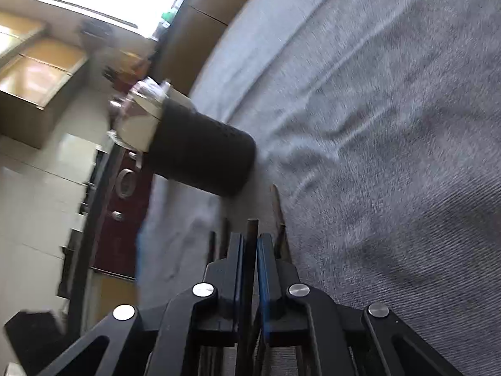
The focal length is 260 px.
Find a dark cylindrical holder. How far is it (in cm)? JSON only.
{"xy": [204, 153], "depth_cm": 22.9}
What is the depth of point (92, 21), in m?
1.307
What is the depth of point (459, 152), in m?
0.085
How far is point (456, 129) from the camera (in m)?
0.089
